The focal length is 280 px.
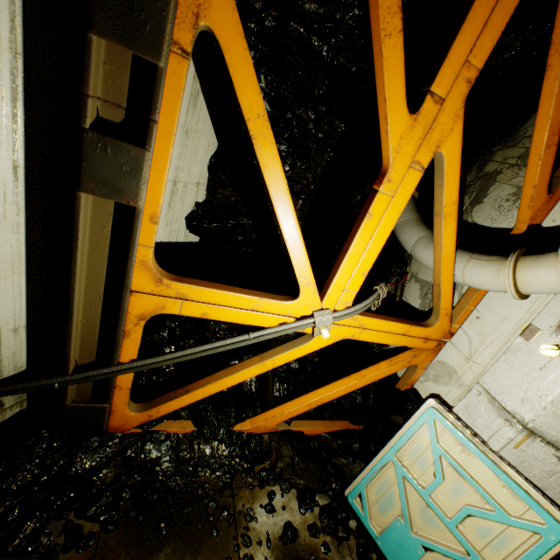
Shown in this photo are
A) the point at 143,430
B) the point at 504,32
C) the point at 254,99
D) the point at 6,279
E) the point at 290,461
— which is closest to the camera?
the point at 254,99

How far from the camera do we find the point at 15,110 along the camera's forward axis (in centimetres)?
210

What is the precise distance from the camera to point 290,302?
3336 mm

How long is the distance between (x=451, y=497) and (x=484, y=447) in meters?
0.72

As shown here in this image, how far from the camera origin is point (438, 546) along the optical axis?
3.25 m

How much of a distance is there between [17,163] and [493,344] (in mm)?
5722

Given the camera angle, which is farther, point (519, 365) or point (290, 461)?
point (290, 461)

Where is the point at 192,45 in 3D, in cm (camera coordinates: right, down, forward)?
(-62, -166, 197)

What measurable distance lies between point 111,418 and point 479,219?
6.07m

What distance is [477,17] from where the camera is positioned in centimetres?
233

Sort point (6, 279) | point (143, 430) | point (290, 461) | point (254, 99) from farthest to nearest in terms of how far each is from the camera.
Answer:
point (290, 461) → point (143, 430) → point (6, 279) → point (254, 99)

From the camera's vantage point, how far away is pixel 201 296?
3.00 meters

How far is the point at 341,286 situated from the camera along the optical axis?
3416 mm

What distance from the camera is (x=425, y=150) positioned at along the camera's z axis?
280 cm

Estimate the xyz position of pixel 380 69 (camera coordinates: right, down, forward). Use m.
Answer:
(0.86, -1.80, 2.40)

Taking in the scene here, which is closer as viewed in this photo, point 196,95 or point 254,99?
point 254,99

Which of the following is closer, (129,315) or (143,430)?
(129,315)

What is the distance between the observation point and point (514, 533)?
2.94m

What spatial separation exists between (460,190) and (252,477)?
570 centimetres

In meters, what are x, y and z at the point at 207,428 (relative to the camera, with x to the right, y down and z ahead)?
(-1.06, 2.18, 4.12)

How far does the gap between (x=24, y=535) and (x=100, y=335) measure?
2.00m

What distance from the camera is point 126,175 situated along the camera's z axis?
222 cm

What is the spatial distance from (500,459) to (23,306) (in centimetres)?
541
